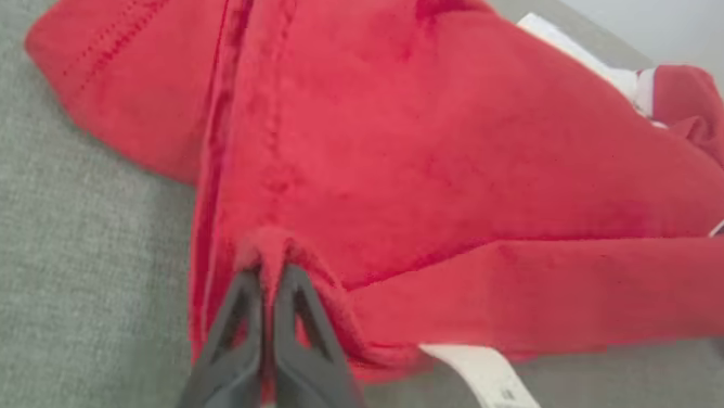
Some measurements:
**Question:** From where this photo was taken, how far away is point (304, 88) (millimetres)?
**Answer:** 164 mm

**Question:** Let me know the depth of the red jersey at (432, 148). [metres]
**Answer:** 0.179 m

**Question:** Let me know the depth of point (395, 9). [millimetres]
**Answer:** 194 mm

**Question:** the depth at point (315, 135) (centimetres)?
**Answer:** 16.0 cm

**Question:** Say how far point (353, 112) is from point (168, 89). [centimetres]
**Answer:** 5.8 cm

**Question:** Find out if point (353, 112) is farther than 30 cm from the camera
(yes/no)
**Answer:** no

